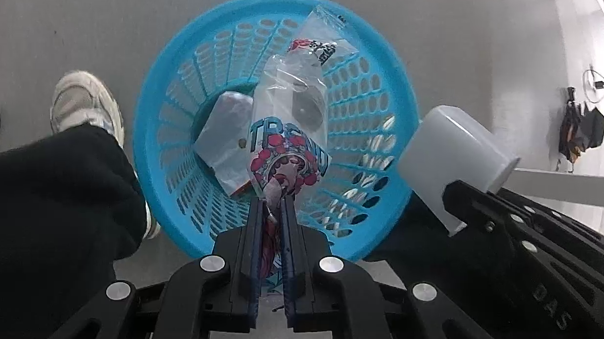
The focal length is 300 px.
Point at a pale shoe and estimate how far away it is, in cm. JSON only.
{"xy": [85, 104], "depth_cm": 36.0}
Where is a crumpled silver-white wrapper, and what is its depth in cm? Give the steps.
Location: (225, 144)
Opposite edges: (222, 188), (223, 92)
Size in pixels = sqrt((223 - 222)**2 + (188 - 92)**2) = 96 px
Physical size ~ 13.9 cm
Depth = focal length * physical size / size in pixels = 300 * 13.9 / 96 = 43.4 cm
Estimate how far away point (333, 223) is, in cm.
31.3
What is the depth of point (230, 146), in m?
0.43
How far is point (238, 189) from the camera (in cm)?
42.7
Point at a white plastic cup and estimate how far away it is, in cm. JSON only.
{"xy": [452, 153], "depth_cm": 13.7}
